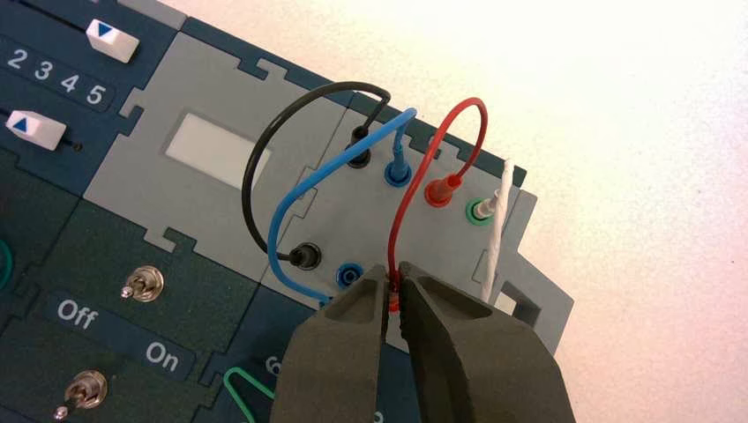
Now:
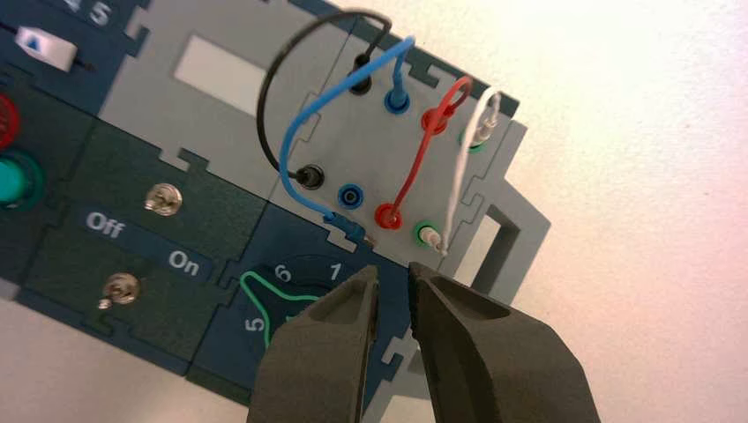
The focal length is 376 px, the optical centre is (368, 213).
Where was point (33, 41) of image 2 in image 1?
[23, 123]
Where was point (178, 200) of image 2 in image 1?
[160, 284]
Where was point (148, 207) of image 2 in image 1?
[126, 293]
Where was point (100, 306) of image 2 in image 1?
[57, 415]
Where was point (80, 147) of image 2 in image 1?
[59, 228]
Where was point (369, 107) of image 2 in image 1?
[368, 180]
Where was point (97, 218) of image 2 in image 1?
[68, 306]
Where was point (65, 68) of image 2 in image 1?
[52, 148]
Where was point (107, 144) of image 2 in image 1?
[88, 224]
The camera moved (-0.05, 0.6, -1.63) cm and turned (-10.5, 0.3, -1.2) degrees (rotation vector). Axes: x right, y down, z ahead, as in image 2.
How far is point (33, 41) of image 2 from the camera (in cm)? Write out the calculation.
Match in image 1: (23, 123)
Lens distortion: small
Without the rotation = (23, 123) rotated by (10.5, -0.3, 1.2) degrees = (-1, 37)
Shift in x = -1 - 33 = -34 px
Pixels from centre = -1 - 368 = -369 px
Depth = (focal length * move right - pixels from centre * move ahead) / shift = (376 * (-0.05) - (-369) * (-1.63)) / (-34) = (-18.8 - 601.47) / (-34) = -620.27 / (-34) = 18.2 cm
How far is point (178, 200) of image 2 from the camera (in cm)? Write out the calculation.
Match in image 1: (160, 284)
Lens distortion: small
Without the rotation = (160, 284) rotated by (10.5, -0.3, 1.2) degrees = (160, 210)
Shift in x = 160 - 178 = -18 px
Pixels from centre = 160 - 368 = -208 px
Depth = (focal length * move right - pixels from centre * move ahead) / shift = (376 * (-0.05) - (-208) * (-1.63)) / (-18) = (-18.8 - 339.04) / (-18) = -357.84 / (-18) = 19.9 cm
